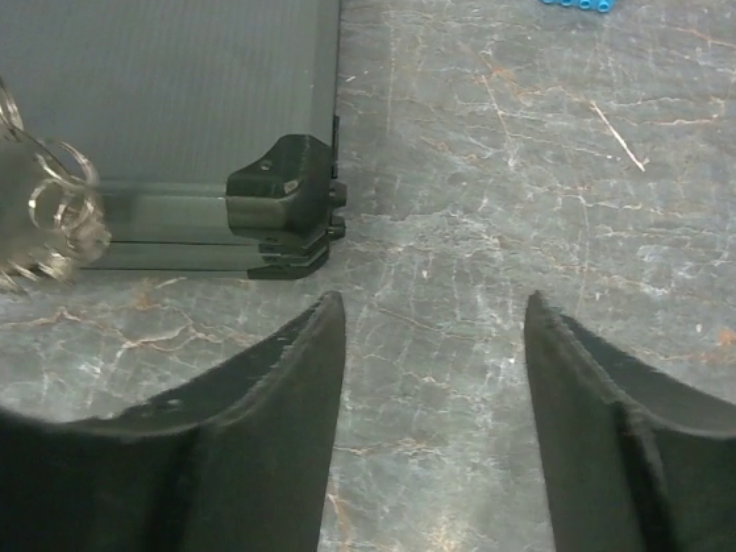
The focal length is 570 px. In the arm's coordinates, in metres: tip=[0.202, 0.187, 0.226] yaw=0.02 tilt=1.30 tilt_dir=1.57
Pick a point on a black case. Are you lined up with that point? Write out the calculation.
Black case: at (150, 25)
Where the gripper would land if it went straight down: (409, 406)
Offset right in the image ≈ -0.149 m
Offset up in the image ≈ 0.187 m
Image right, in the arm's axes = (cos(yaw), sin(yaw)) = (cos(0.02), sin(0.02)) = (1.000, 0.020)
Image up, in the arm's axes = (-sin(yaw), cos(yaw)) = (-0.020, 1.000)
Move = offset right × image right + offset up × image up = -0.149 × (1.000, 0.020) + 0.187 × (-0.020, 1.000) = (-0.153, 0.184) m
Goal = tip + move = (0.202, 0.187) + (-0.153, 0.184) = (0.049, 0.371) m
Distance to move = √((-0.153)² + 0.184²) = 0.239 m
Lined up (within 0.02 m)? 0.239 ≥ 0.02, so no
